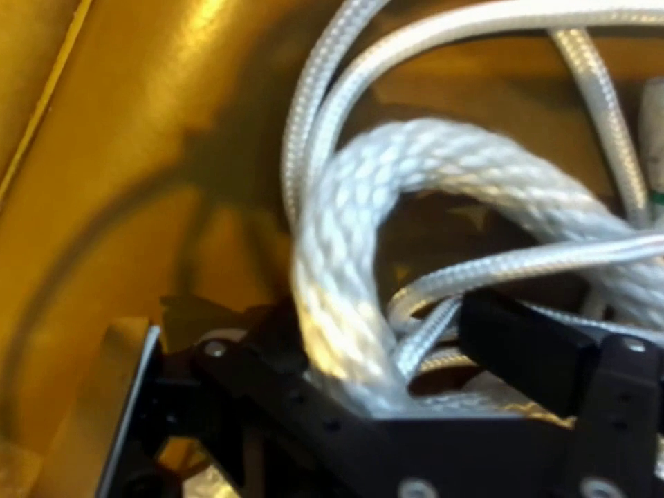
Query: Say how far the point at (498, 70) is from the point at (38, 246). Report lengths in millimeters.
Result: 138 mm
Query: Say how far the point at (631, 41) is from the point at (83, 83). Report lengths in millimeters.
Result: 146 mm
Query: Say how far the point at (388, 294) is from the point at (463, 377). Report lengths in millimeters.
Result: 34 mm
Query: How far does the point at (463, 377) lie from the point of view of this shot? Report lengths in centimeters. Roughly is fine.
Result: 15 cm
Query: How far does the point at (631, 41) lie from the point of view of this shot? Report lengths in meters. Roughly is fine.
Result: 0.14 m
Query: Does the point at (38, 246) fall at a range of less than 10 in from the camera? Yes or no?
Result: Yes
